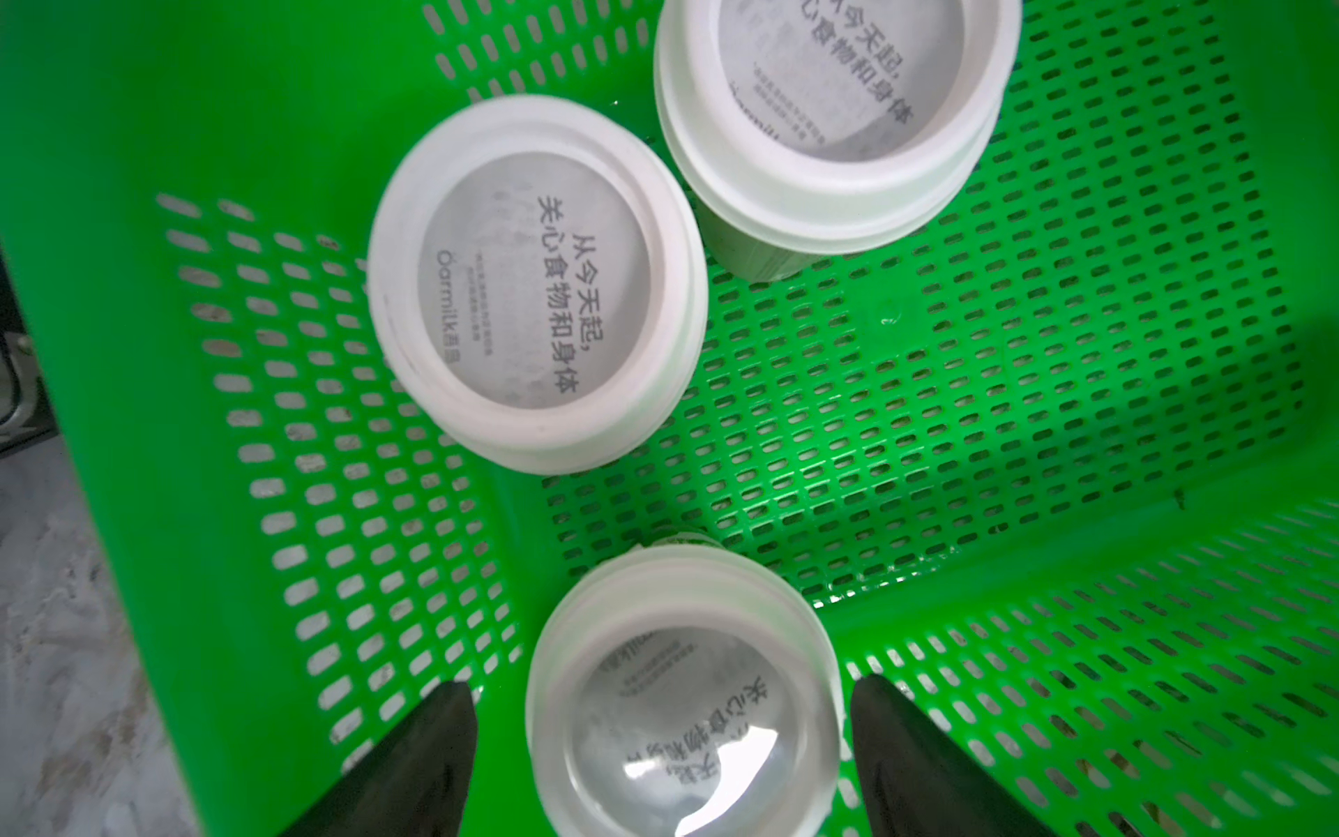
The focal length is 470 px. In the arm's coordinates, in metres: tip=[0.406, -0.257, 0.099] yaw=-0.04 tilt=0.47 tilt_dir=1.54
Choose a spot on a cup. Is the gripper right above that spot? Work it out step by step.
Cup: at (681, 616)
Going straight down, the gripper lands at: (662, 691)
Offset right in the image ~ 0.004 m
Offset up in the image ~ 0.017 m
Image right, in the arm's axes = (cos(yaw), sin(yaw)) = (cos(-0.04), sin(-0.04)) = (0.999, -0.040)
Image up, in the arm's axes = (-sin(yaw), cos(yaw)) = (0.040, 0.999)
Move = offset right * image right + offset up * image up = 0.004 * (0.999, -0.040) + 0.017 * (0.040, 0.999) = (0.005, 0.017) m
Goal = tip + move = (0.406, -0.257) + (0.005, 0.017) = (0.411, -0.240) m
Distance to move = sqrt(0.005**2 + 0.017**2) = 0.018 m
Lined up (within 0.02 m)? 0.018 < 0.02, so yes
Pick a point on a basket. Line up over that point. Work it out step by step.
Basket: at (1086, 653)
Going straight down, the gripper lands at: (662, 691)
Offset right in the image ~ 0.124 m
Offset up in the image ~ -0.010 m (measured parallel to the ground, though from here the point appears above the landing spot)
Image right, in the arm's axes = (cos(yaw), sin(yaw)) = (cos(-0.04), sin(-0.04)) = (0.999, -0.040)
Image up, in the arm's axes = (-sin(yaw), cos(yaw)) = (0.040, 0.999)
Move = offset right * image right + offset up * image up = 0.124 * (0.999, -0.040) + (-0.010) * (0.040, 0.999) = (0.123, -0.015) m
Goal = tip + move = (0.406, -0.257) + (0.123, -0.015) = (0.529, -0.272) m
Distance to move = sqrt(0.123**2 + (-0.015)**2) = 0.124 m
Lined up before the move (within 0.02 m)? 0.124 >= 0.02, so no
